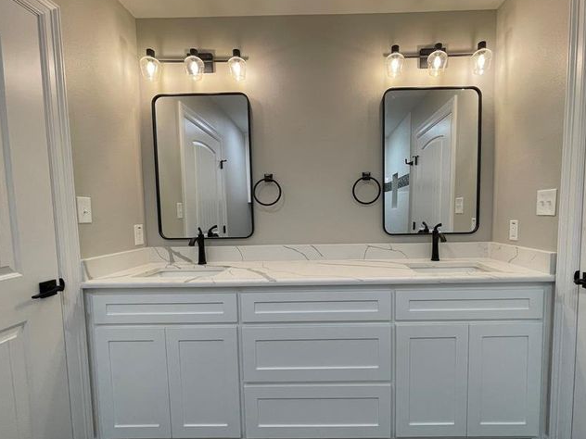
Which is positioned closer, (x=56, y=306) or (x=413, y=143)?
(x=56, y=306)

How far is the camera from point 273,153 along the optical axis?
74.5 inches

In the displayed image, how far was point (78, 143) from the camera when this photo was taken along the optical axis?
1498 mm

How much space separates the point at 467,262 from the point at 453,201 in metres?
0.39

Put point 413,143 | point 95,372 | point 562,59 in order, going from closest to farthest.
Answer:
point 562,59 → point 95,372 → point 413,143

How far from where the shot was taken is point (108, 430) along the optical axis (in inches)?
57.8

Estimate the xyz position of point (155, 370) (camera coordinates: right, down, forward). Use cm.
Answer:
(-64, 72, 143)

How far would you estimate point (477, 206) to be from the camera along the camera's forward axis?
173cm

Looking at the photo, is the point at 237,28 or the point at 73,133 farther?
the point at 237,28

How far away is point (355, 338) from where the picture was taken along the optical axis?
1.33m

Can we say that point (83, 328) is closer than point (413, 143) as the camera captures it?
Yes

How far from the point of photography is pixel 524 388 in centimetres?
124

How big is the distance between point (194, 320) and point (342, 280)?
28.6 inches

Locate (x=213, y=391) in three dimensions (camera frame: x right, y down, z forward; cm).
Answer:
(-37, 82, 140)

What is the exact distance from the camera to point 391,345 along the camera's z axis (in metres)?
1.31

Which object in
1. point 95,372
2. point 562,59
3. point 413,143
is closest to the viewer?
point 562,59

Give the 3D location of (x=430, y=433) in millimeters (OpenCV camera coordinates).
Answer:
(664, 1030, 1291)

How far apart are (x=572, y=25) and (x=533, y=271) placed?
1077 mm

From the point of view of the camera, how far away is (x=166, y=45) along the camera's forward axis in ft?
6.37

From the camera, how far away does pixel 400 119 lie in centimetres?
178

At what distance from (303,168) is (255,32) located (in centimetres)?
86

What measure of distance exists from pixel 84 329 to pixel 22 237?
0.51m

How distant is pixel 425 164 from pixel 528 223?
64 cm
